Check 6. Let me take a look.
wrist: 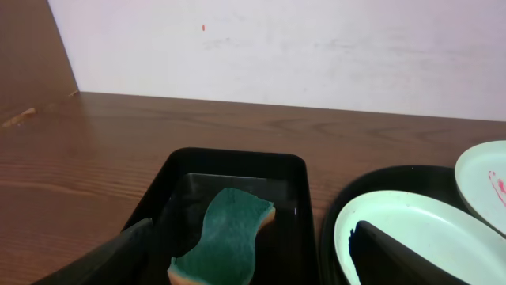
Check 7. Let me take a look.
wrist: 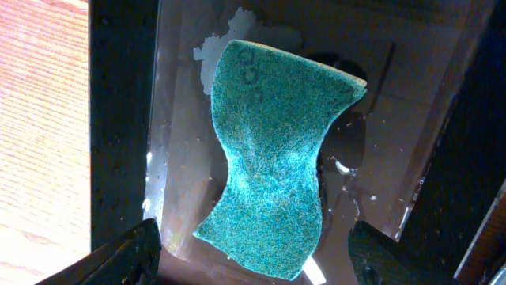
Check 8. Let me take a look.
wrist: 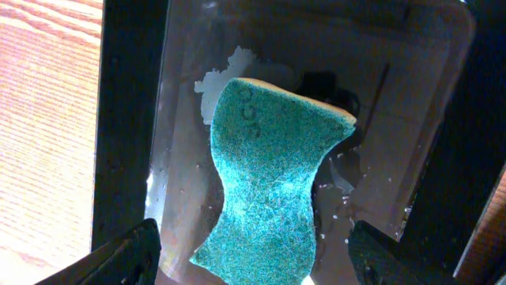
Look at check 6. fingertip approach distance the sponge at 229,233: 12 cm
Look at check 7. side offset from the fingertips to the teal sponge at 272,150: 1 cm to the right
